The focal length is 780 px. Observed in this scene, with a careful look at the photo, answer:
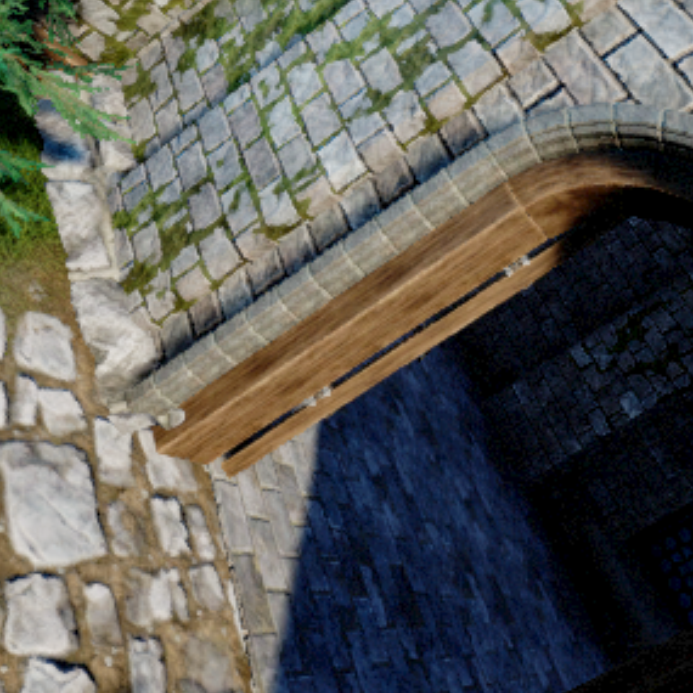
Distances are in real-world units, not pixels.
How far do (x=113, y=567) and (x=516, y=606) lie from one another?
4.08 metres

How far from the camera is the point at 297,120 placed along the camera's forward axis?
3.73 m

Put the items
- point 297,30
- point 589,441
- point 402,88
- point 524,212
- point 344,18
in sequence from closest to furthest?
1. point 524,212
2. point 402,88
3. point 344,18
4. point 297,30
5. point 589,441

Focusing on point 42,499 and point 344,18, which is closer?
point 42,499

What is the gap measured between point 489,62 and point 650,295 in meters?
5.80

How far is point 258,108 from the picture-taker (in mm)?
3904

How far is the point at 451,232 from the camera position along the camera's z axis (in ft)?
10.8

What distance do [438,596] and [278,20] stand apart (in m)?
3.82

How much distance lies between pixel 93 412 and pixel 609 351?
19.4 feet

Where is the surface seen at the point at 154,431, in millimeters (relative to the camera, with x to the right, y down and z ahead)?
(-886, 367, 3910)

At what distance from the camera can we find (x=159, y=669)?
10.6ft

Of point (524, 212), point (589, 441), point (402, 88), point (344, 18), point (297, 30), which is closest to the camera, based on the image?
point (524, 212)

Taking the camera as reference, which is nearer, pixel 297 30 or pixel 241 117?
pixel 241 117

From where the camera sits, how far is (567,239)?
3.43 m

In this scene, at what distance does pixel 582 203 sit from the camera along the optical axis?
10.3 ft

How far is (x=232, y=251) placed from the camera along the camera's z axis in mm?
3724

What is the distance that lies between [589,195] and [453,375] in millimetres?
5547

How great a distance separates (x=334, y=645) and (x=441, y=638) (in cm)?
121

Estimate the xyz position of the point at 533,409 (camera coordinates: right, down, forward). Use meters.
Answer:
(2.05, 0.63, 8.39)

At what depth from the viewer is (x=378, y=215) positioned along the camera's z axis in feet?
10.7

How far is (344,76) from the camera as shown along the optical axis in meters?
3.64

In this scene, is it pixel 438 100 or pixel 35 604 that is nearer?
pixel 35 604

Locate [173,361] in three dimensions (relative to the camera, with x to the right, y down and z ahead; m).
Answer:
(-0.76, 0.04, 3.68)
